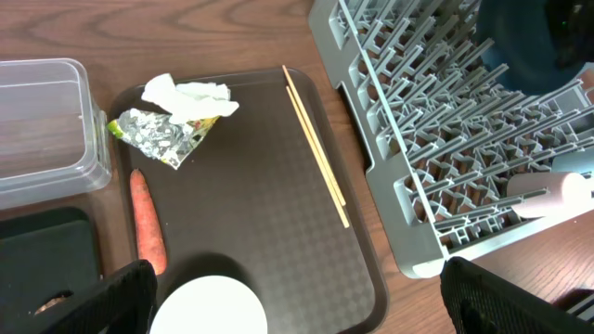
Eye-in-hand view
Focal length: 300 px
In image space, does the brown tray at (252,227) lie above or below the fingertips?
Above.
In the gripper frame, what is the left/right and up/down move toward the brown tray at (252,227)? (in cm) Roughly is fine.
6cm to the left, 18cm down.
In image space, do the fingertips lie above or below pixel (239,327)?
Above.
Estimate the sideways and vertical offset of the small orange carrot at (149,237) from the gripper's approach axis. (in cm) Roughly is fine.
17cm to the left, 15cm down.
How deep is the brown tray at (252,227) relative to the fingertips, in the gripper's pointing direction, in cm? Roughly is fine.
26cm.
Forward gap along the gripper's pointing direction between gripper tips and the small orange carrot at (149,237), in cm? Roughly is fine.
21cm.
